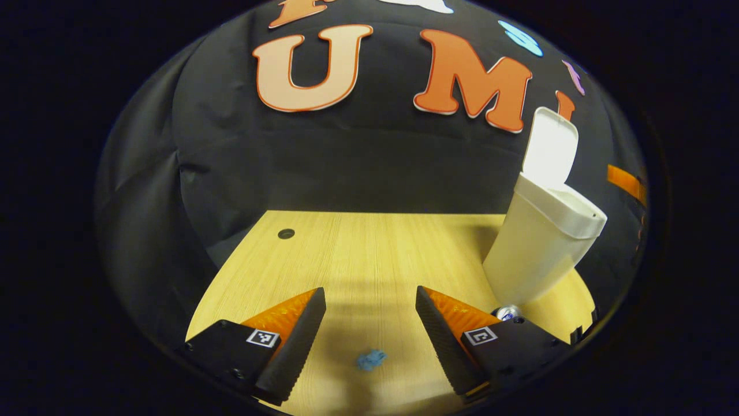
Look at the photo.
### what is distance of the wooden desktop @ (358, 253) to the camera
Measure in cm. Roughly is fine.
44 centimetres

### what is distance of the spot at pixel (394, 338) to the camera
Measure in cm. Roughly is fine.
24 centimetres

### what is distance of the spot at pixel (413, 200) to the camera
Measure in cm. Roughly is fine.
56 centimetres

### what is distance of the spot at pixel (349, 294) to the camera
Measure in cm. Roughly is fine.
33 centimetres

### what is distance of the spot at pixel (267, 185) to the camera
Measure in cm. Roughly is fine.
52 centimetres

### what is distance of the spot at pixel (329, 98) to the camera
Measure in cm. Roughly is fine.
37 centimetres

